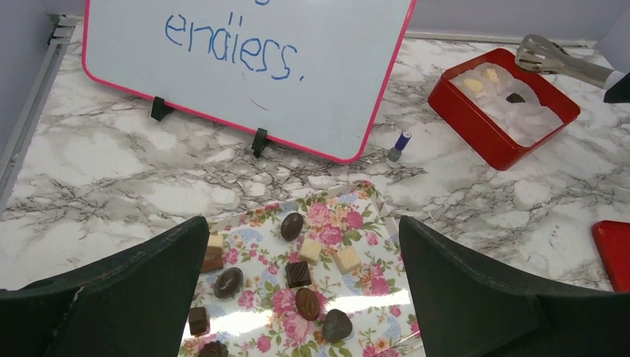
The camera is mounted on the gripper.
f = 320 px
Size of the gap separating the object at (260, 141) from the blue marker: 18.0 cm
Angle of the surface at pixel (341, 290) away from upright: 89°
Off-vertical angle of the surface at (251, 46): 41°
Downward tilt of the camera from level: 58°
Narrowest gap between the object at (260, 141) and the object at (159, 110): 13.5 cm
